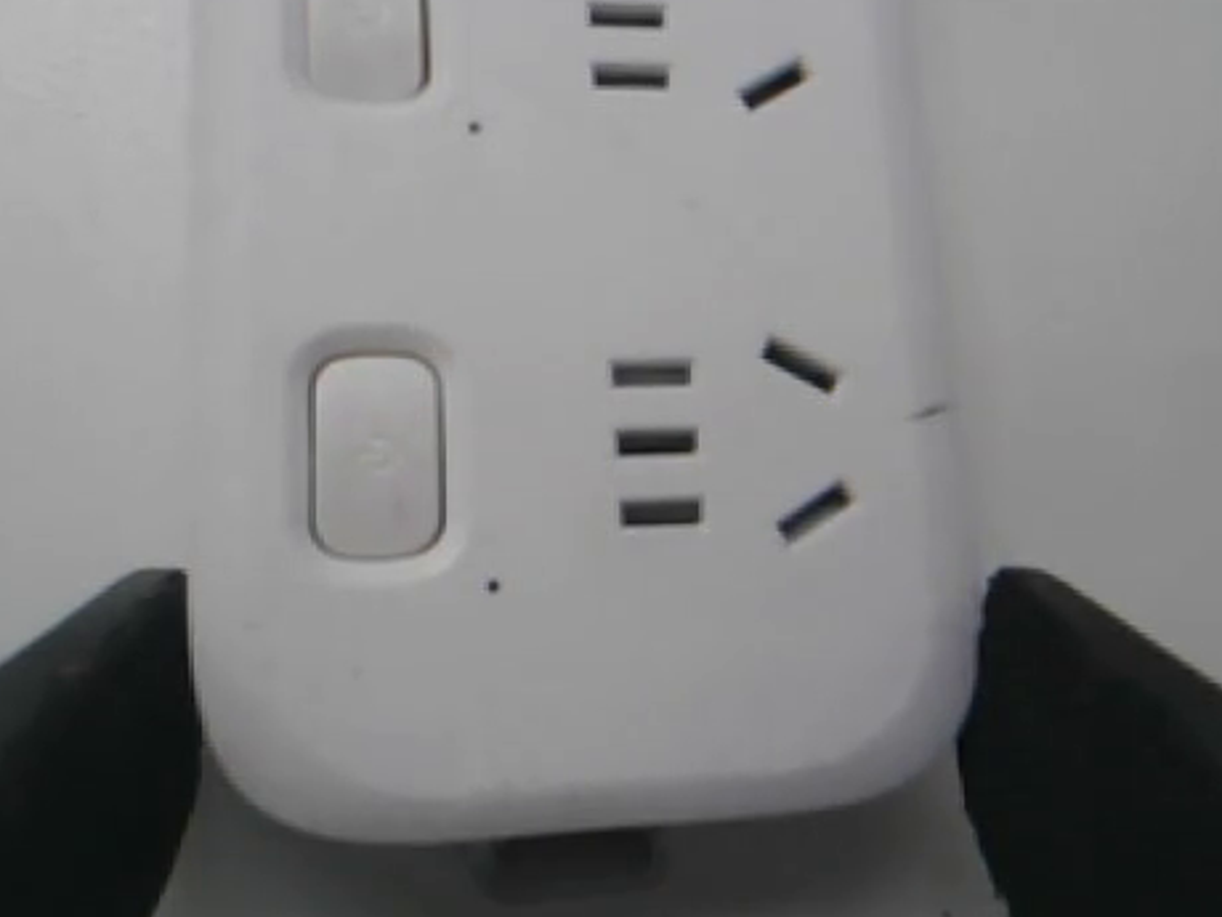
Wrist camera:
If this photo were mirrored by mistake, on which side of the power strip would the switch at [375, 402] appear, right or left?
Right.
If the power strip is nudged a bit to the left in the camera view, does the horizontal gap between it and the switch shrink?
Yes.
